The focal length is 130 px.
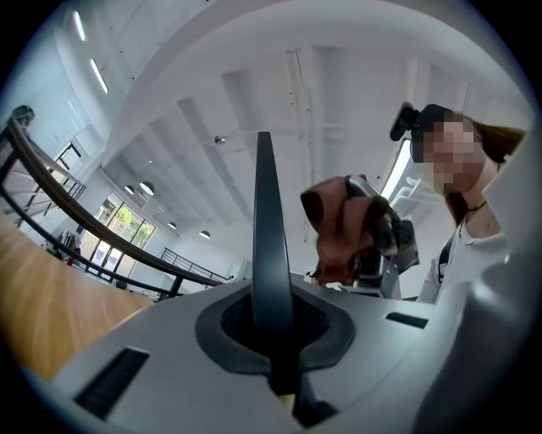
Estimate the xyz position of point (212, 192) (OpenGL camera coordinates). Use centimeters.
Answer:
(-228.6, 88.2, -480.2)

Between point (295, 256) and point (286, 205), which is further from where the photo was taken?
point (295, 256)

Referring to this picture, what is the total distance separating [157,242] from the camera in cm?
634.7

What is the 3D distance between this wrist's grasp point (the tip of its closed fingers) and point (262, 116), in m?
2.819

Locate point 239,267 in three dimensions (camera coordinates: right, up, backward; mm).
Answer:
(-1663, -2831, -6576)

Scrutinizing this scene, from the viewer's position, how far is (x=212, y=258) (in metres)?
6.618

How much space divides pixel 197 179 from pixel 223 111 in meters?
2.876

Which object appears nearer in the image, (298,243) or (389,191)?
(389,191)

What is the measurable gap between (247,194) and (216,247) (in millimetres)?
4438

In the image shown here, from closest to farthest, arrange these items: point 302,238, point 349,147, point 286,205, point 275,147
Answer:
point 349,147
point 275,147
point 286,205
point 302,238

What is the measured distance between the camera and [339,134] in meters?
1.903

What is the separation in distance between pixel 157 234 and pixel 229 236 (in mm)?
4696

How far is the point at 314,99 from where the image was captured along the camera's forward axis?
5.180 feet

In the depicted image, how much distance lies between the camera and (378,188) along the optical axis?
236.1cm

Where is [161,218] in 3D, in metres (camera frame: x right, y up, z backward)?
(-6.304, -0.183, -6.179)

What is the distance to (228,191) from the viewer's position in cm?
444.0

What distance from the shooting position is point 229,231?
6930 millimetres

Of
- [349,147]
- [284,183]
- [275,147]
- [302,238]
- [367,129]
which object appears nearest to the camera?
[367,129]

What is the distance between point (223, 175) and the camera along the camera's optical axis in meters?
3.893

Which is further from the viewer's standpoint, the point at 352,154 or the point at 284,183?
the point at 284,183

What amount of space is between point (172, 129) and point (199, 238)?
6.026 m

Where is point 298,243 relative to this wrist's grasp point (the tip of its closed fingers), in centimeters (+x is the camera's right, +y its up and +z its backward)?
(133.8, -130.0, -581.6)

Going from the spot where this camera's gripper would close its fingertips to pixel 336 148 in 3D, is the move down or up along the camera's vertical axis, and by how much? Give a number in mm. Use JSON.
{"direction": "up", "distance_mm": 1313}

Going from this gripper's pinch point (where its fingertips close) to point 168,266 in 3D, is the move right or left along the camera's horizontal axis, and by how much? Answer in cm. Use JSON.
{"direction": "left", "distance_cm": 83.1}

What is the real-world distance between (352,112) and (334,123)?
0.350 m

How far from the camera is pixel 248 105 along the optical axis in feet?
6.599

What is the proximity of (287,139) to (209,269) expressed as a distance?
22.437ft
